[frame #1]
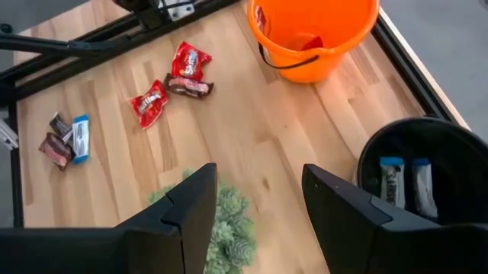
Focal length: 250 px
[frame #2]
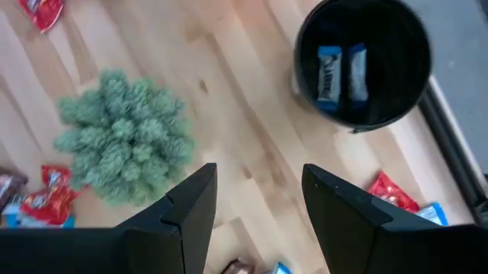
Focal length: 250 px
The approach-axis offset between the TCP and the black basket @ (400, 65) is 21.4 centimeters.
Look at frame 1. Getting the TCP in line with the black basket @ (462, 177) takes 26.1 centimeters to the right and 10.0 centimeters down.
